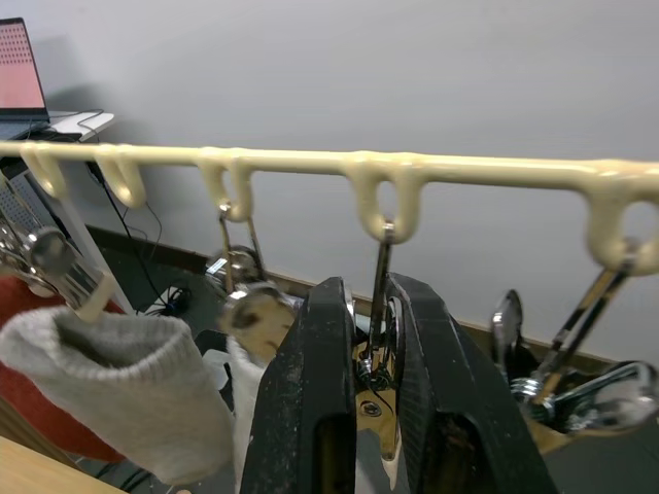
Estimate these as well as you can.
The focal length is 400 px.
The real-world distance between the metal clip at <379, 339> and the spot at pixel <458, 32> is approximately 0.717 m.
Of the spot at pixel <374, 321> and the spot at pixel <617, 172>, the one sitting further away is the spot at pixel <374, 321>.
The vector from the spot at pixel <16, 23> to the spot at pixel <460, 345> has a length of 1.250 m.
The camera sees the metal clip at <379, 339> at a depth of 0.091 m.
